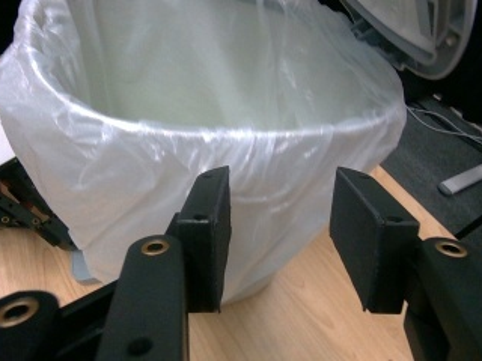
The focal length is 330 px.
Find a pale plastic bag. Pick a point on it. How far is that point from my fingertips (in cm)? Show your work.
Where the fingertips would meet: at (275, 199), depth ~ 11.2 cm
Pale plastic bag: at (195, 97), depth ~ 31.9 cm
Forward = object depth - fingertip depth = 31.9 - 11.2 = 20.7 cm
Right of the fingertips ~ -6.2 cm
Down from the fingertips ~ -8.8 cm
Total distance = sqrt(forward**2 + right**2 + down**2) = sqrt(20.7**2 + (-6.2)**2 + (-8.8)**2) = 23.3 cm
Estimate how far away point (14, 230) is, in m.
0.334
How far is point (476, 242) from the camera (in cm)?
125.2
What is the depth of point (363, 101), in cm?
19.9
